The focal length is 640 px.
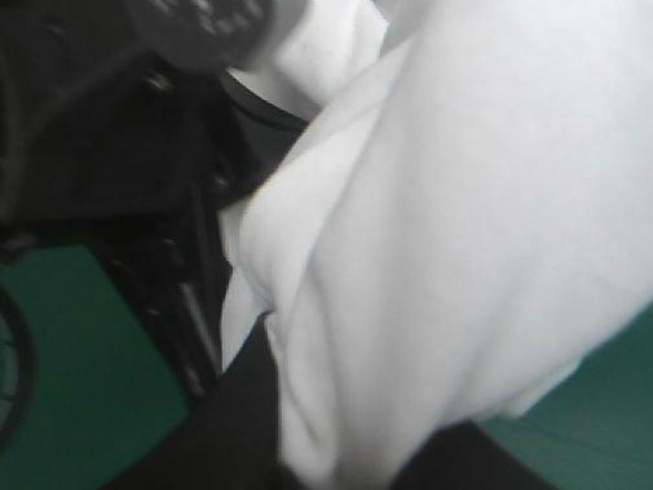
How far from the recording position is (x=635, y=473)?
8.56 inches

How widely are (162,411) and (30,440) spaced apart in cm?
9.2

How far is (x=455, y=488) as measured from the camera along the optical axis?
2.74 inches

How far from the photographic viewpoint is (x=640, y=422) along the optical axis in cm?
21.6

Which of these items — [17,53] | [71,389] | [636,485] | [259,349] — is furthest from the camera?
[71,389]

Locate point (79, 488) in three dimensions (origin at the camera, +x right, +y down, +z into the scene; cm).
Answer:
(-12.3, 12.0, 33.1)

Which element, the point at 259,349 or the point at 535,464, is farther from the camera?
the point at 535,464

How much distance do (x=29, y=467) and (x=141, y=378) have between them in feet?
0.303

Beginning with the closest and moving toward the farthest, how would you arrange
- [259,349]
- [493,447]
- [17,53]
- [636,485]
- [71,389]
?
[493,447] < [259,349] < [17,53] < [636,485] < [71,389]

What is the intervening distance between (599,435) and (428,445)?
168 mm

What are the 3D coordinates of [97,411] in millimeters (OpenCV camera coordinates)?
(-114, 82, 326)

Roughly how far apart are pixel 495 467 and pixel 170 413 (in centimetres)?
25.5

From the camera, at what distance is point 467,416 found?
92 mm

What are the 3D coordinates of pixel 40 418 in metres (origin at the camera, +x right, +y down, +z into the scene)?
(-0.150, 0.090, 0.345)

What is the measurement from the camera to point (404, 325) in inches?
3.48

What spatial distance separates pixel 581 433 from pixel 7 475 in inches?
11.59

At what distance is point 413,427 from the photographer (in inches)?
3.17

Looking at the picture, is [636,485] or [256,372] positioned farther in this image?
[636,485]

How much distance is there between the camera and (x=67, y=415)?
336 mm

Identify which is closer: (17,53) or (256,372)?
(256,372)

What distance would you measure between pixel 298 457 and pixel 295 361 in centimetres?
1.3

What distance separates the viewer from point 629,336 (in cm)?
21.7

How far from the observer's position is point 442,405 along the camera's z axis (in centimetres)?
8.7
